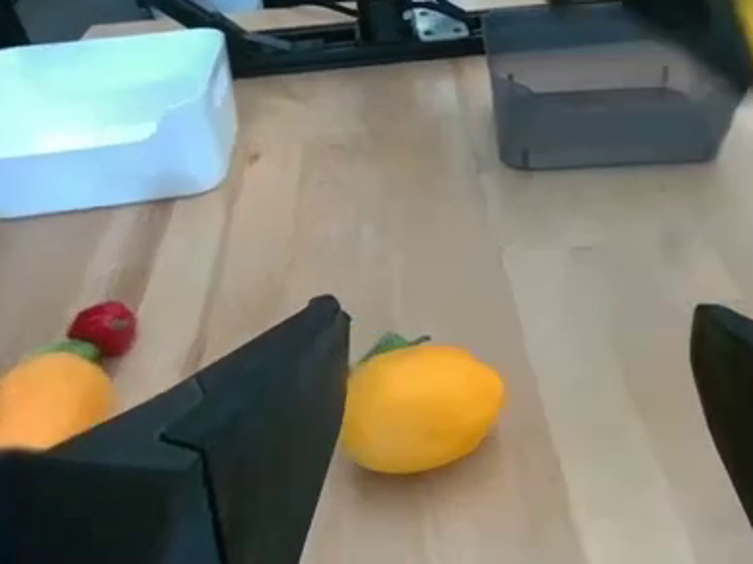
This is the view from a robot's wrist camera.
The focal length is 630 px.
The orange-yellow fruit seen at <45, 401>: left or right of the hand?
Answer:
left
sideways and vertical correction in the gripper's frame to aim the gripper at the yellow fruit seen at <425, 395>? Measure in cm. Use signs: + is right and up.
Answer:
(-3.1, -11.7)
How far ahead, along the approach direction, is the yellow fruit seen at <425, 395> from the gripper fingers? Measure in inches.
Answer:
5.5
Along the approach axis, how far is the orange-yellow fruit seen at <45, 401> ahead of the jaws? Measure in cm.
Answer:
14.3
